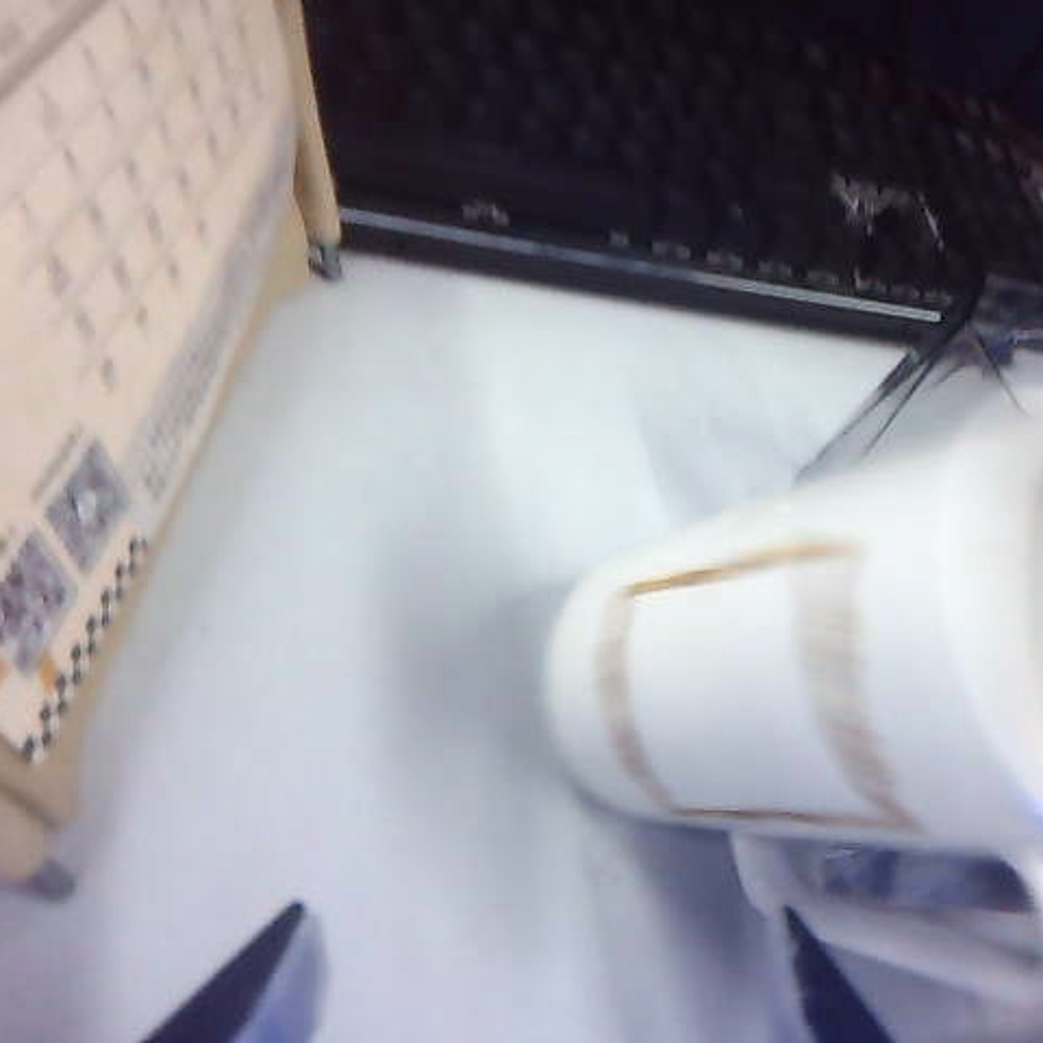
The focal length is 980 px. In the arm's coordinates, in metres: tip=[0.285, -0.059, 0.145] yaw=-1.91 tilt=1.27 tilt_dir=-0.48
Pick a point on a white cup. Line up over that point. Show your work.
White cup: at (794, 672)
Going straight down, the gripper lands: below the image
Error right in the image ≈ 0.047 m
Error up in the image ≈ 0.054 m
Image right, in the arm's axes = (cos(yaw), sin(yaw)) = (cos(-1.91), sin(-1.91)) = (-0.333, -0.943)
Image up, in the arm's axes = (-sin(yaw), cos(yaw)) = (0.943, -0.333)
Move = error right × image right + error up × image up = 0.047 × (-0.333, -0.943) + 0.054 × (0.943, -0.333) = (0.035, -0.062) m
Goal = tip + move = (0.285, -0.059) + (0.035, -0.062) = (0.320, -0.121) m
Length of the move = √(0.035² + (-0.062)²) = 0.071 m
Already lined up (within 0.02 m)? 0.071 ≥ 0.02, so no
